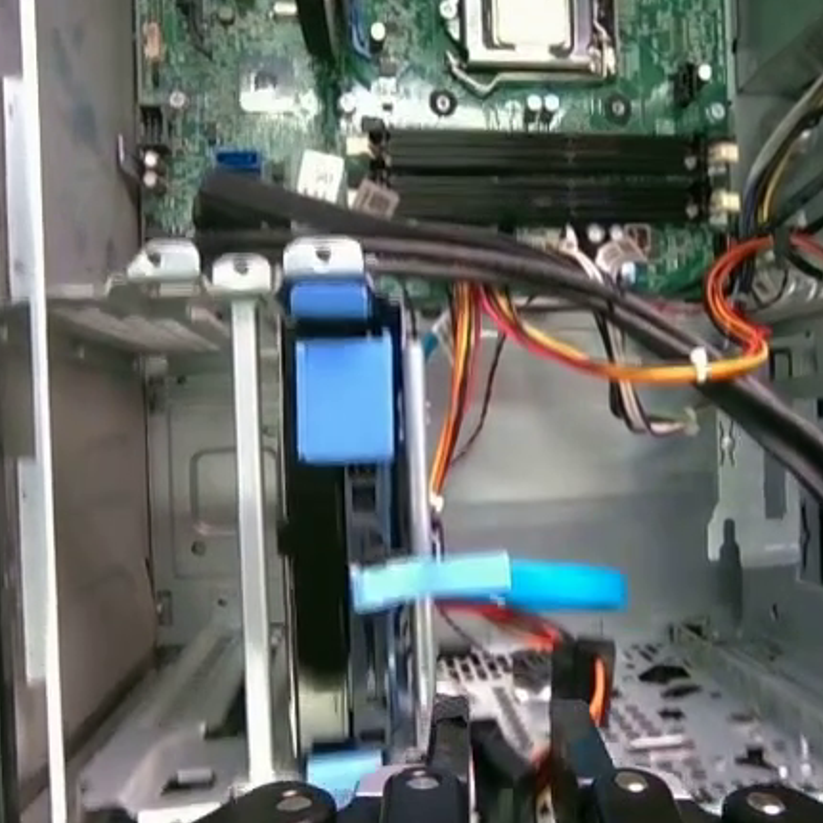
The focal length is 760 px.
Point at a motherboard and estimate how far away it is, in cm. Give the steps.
Pixel: (519, 96)
Opposite edges: (140, 128), (728, 128)
Span in pixels = 728 - 140 = 588 px
Real span ≈ 24.5 cm
Depth = focal length × real span / span in pixels = 760 × 24.5 / 588 = 31.7 cm
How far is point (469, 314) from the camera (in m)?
0.258
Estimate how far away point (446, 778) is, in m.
0.113
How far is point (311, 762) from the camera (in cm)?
16.6
